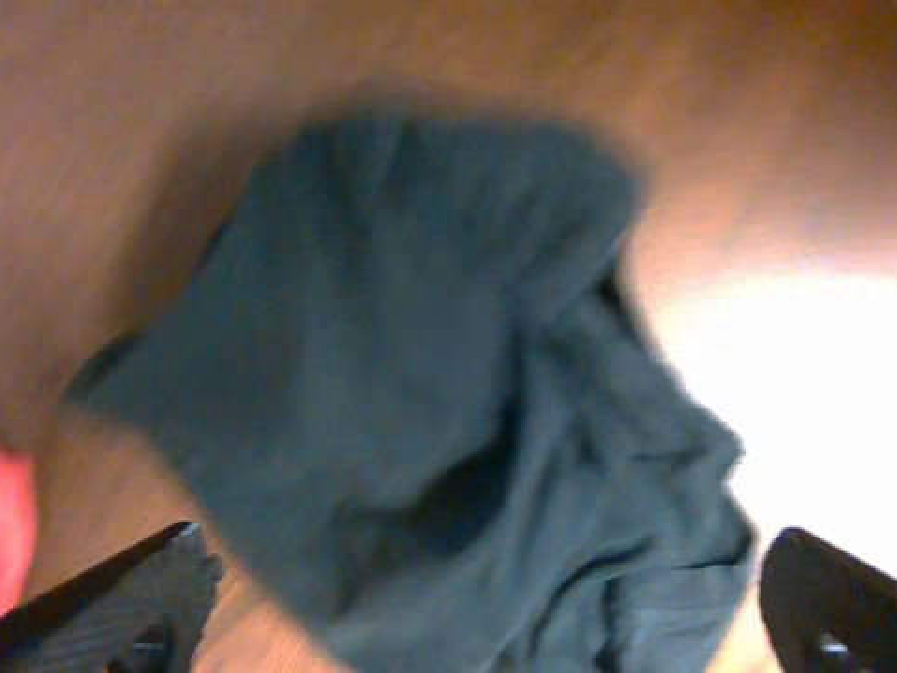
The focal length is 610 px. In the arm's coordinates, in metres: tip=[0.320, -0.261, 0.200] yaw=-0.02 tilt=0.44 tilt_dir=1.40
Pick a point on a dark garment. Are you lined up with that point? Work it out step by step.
Dark garment: pixel (447, 457)
Spot straight below the gripper: (460, 422)
Offset right in the image ≈ -0.006 m
Offset up in the image ≈ -0.014 m
Image right, in the arm's axes = (cos(yaw), sin(yaw)) = (cos(-0.02), sin(-0.02)) = (1.000, -0.020)
Image up, in the arm's axes = (-sin(yaw), cos(yaw)) = (0.020, 1.000)
Move = offset right * image right + offset up * image up = -0.006 * (1.000, -0.020) + (-0.014) * (0.020, 1.000) = (-0.006, -0.014) m
New position = tip + move = (0.320, -0.261) + (-0.006, -0.014) = (0.314, -0.275) m
Distance to move = sqrt((-0.006)^2 + (-0.014)^2) = 0.015 m
Lined up (within 0.02 m)? 0.015 < 0.02, so yes
